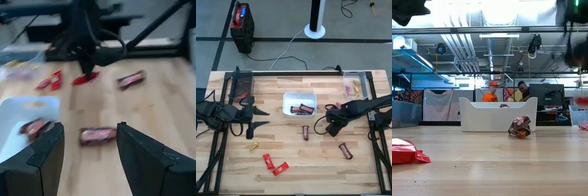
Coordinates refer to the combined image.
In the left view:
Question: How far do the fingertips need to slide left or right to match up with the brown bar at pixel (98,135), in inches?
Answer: 1.6 inches right

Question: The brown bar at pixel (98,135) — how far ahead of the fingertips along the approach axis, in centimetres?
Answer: 23.8 centimetres

